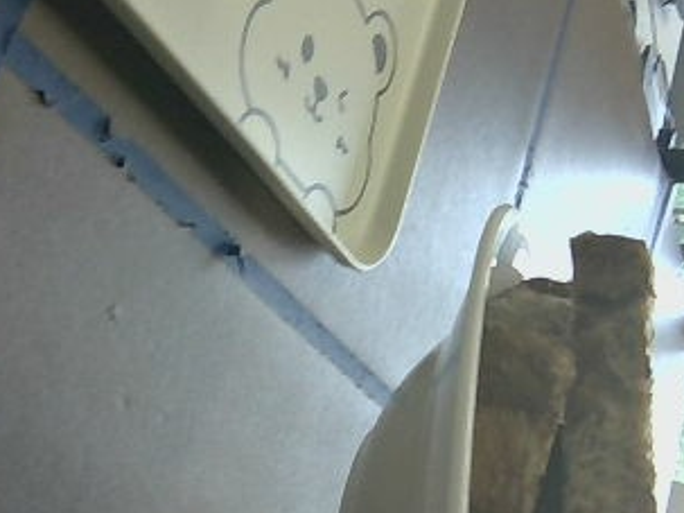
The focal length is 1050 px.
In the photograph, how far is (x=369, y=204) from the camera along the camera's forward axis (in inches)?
17.79

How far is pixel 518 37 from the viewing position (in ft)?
1.994

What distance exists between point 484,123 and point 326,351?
197 millimetres

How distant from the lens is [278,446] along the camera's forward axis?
40.7cm

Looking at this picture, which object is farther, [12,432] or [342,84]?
[342,84]

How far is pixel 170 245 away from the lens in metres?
0.333

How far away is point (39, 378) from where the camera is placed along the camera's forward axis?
0.285m

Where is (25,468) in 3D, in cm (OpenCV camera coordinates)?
(-8.5, 5.7, 28.4)

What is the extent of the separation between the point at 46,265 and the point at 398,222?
0.200 metres

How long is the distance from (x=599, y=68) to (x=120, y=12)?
0.553 m

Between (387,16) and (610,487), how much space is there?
313 mm

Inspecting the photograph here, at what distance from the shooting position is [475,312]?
19.2 centimetres

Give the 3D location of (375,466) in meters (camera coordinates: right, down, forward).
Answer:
(0.006, 0.039, 0.192)

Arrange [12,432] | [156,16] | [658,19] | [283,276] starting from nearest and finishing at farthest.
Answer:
[12,432], [156,16], [283,276], [658,19]

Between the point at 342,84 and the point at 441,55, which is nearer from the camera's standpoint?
the point at 342,84

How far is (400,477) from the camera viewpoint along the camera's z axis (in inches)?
7.14

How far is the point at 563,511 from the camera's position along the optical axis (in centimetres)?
17.2

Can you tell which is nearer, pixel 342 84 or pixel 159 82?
pixel 159 82

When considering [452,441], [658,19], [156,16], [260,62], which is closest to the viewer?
[452,441]

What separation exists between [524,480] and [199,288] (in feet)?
0.629

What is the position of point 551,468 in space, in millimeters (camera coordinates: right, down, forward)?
(36, 37, 180)

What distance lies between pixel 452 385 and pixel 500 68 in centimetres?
43.2

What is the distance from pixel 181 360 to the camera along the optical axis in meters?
0.343
